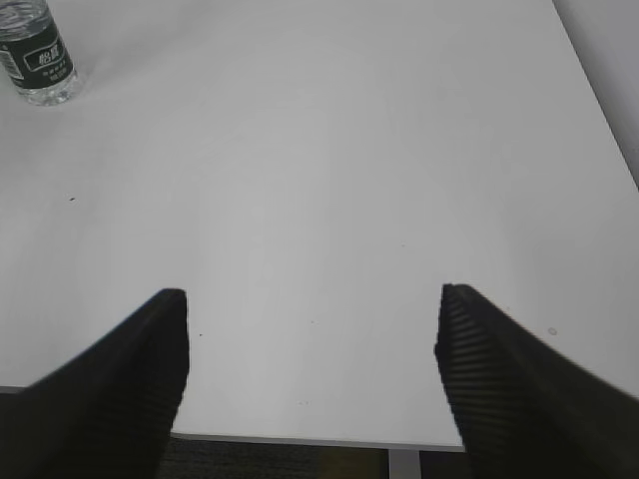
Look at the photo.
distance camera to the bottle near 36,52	0.44 meters.
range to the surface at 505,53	0.57 meters.
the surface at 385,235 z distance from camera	0.42 meters.
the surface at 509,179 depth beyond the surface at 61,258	0.07 meters.
